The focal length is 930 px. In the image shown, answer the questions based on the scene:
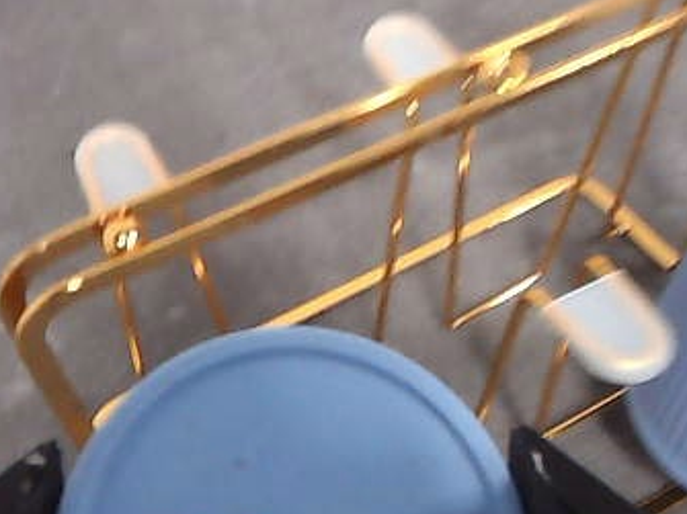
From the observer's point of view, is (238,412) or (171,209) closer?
(238,412)

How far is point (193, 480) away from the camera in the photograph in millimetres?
114

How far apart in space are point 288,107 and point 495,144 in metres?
0.095

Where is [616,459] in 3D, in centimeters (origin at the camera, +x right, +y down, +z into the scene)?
(9.6, 7.1, 33.6)

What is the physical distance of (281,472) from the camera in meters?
0.115

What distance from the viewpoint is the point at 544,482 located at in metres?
0.108

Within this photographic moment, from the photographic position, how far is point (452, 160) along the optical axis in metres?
0.410

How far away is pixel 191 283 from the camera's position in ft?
1.231

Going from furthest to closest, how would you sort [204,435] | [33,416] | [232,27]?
[232,27] > [33,416] > [204,435]

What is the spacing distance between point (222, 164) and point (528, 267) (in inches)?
8.65

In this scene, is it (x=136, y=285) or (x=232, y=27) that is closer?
(x=136, y=285)

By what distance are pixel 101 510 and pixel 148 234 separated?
83 mm

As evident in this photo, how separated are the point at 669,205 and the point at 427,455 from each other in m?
0.312

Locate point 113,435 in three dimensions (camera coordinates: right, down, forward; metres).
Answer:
(-0.028, 0.022, 0.114)

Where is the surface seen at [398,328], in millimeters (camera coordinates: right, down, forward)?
(21, 28, 364)

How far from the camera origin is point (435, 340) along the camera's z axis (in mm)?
361

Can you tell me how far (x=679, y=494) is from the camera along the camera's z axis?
32.9 centimetres

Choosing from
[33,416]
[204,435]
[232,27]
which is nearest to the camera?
[204,435]

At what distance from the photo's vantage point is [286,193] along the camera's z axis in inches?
7.17

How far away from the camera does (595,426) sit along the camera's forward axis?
342 millimetres

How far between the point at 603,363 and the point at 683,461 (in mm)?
106

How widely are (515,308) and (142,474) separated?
10.06 inches
